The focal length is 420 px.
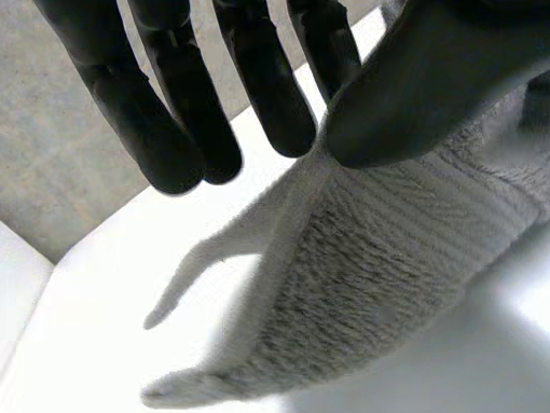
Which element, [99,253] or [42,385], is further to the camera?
[99,253]

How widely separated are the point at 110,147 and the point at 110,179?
5.3cm

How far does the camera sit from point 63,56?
613mm

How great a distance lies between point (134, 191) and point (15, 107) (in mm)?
206

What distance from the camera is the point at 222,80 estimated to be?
26.76 inches

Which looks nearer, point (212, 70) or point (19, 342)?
point (19, 342)

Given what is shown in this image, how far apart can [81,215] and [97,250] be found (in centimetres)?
12.1

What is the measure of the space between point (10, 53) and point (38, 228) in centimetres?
26.4

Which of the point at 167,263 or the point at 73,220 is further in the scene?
the point at 73,220

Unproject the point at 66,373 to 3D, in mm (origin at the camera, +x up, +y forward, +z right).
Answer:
(-146, 382, -182)

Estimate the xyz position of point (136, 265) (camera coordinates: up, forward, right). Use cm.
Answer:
(-6.5, 47.8, -15.3)

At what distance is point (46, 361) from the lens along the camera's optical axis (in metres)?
0.422

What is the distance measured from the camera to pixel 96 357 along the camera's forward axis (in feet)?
1.219

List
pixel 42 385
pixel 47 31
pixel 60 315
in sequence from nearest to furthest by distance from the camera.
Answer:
pixel 42 385
pixel 60 315
pixel 47 31

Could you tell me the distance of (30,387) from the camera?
40.1 centimetres

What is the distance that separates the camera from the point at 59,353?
0.420m

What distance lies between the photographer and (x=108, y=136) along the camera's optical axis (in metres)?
0.666

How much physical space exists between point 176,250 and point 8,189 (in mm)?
379

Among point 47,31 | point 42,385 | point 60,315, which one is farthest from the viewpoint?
point 47,31

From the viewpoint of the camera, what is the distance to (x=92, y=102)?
64.3 centimetres

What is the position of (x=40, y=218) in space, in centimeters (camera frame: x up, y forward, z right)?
(-1.8, 68.2, -37.0)

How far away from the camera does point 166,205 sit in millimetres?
573

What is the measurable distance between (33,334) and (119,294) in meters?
0.143
